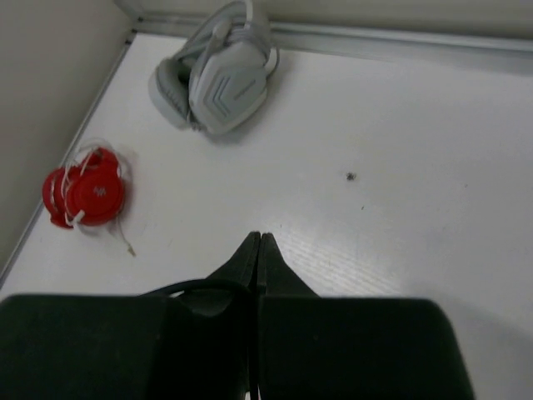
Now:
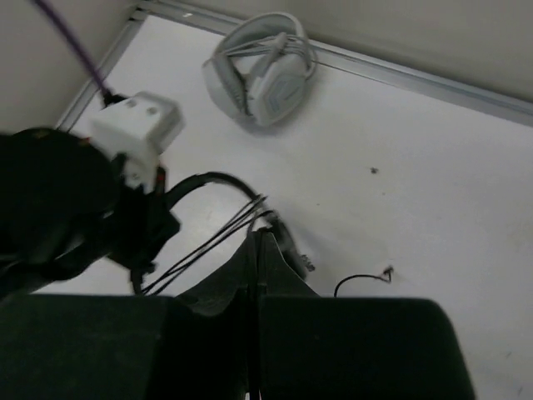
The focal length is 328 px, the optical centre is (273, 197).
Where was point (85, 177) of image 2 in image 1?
moved
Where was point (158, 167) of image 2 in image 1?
moved
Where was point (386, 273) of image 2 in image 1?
hidden
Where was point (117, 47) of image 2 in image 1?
[113, 72]
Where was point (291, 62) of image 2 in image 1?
[236, 51]
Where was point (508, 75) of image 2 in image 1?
out of view
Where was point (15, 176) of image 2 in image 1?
moved
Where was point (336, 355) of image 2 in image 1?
on the gripper
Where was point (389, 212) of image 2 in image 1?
[368, 233]
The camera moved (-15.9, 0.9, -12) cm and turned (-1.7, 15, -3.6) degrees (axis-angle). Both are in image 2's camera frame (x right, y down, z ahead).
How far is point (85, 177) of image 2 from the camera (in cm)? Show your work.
In image 1: it moved, so can't triangulate
Depth by eye ≈ 17.0 cm
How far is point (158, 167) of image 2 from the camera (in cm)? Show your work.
In image 1: it moved, so can't triangulate
Depth by eye ≈ 27.1 cm
